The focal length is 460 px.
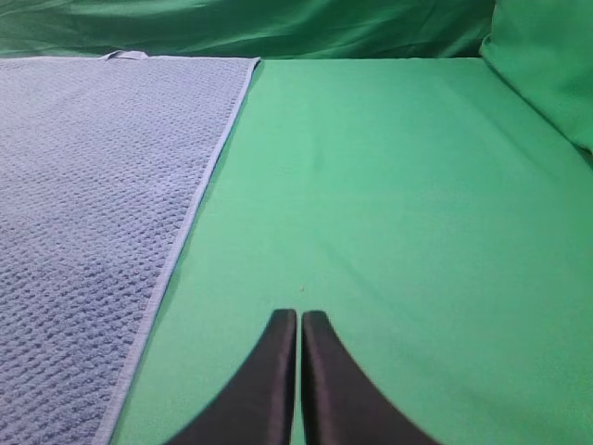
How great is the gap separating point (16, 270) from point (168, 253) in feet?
0.356

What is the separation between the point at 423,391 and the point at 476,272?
10.7 centimetres

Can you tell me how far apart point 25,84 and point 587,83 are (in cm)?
67.8

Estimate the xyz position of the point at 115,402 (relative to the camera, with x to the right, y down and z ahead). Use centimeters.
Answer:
(-9.9, 10.5, 25.3)

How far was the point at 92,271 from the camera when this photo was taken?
332mm

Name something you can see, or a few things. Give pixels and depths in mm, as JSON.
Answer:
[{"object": "towel", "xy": [94, 205], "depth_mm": 401}]

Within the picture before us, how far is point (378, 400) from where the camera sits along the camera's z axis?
3.10 inches

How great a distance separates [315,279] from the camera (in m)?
0.325

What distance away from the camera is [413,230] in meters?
0.365

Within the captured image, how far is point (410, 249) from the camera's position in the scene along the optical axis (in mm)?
347

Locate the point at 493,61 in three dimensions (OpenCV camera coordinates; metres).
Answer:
(0.266, -0.202, 0.622)

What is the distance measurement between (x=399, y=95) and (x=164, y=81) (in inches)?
12.43

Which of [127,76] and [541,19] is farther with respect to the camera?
[127,76]

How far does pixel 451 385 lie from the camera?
25.8cm

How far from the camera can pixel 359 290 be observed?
1.034 feet

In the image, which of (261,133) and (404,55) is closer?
(261,133)

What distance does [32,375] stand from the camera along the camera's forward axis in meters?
0.269

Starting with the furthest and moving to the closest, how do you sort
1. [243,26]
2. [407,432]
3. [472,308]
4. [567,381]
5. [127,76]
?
[243,26]
[127,76]
[472,308]
[567,381]
[407,432]
